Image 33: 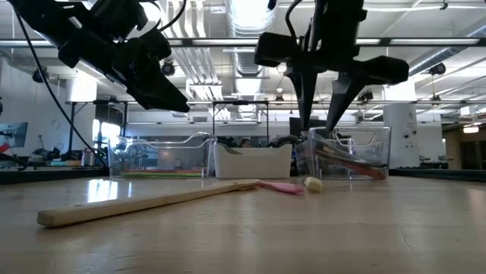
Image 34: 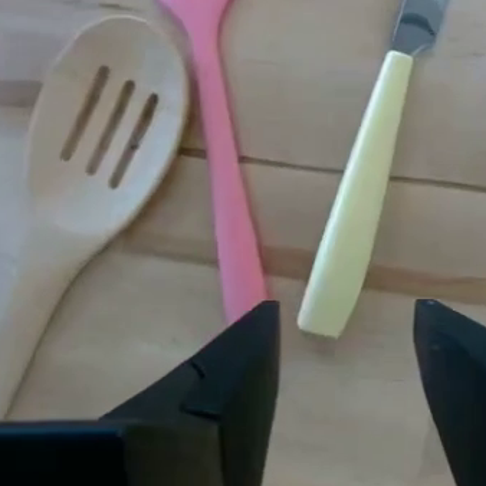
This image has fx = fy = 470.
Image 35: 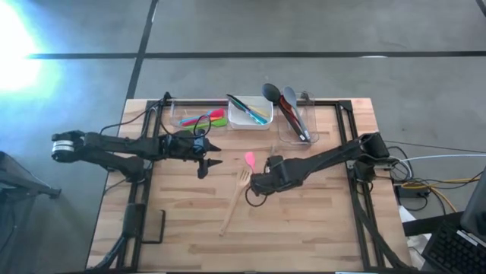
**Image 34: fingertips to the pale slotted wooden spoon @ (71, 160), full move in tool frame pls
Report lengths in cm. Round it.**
11 centimetres to the left / 2 centimetres up / 10 centimetres forward

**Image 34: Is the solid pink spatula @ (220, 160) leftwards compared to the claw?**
yes

